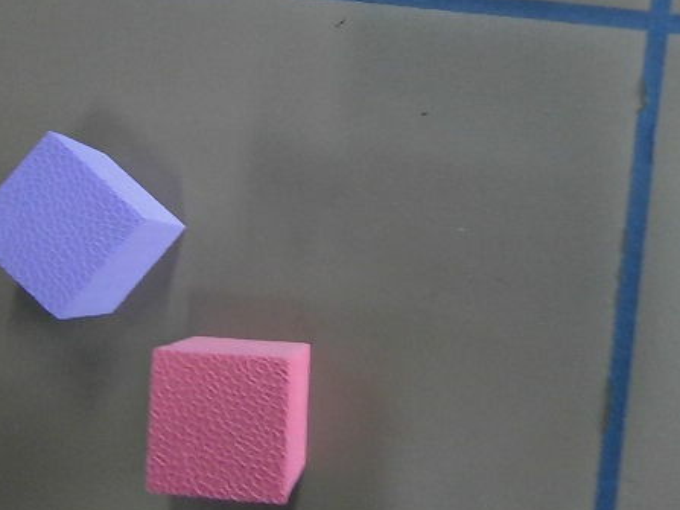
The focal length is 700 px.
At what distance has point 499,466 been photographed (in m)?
0.351

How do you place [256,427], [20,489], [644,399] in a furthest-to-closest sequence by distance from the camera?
1. [20,489]
2. [644,399]
3. [256,427]

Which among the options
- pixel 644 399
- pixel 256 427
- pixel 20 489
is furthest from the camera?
pixel 20 489

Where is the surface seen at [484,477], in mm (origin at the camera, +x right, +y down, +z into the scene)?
(71, 109, 351)

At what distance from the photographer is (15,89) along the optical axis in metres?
0.377

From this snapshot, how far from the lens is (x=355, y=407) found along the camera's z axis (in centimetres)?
35.7

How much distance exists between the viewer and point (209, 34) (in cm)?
36.8

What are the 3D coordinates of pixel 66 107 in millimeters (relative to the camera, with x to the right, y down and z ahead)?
(-148, -80, 374)

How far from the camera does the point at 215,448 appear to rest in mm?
301

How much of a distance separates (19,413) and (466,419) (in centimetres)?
23.2

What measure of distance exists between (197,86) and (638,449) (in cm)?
28.7

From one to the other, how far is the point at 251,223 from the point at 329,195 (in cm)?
4.3

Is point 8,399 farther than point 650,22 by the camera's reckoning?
Yes

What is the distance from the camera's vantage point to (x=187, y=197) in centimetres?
36.7

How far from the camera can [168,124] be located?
1.211 ft

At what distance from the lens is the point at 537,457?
1.146 ft

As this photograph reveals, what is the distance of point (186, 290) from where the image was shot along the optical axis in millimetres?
366

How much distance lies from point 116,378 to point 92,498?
0.205 ft

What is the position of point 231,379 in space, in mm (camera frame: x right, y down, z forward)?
(-46, 53, 301)

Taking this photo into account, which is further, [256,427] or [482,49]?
[482,49]

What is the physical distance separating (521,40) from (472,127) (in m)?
0.051

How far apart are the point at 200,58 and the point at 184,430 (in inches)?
7.51

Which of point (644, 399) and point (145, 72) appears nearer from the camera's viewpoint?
point (644, 399)
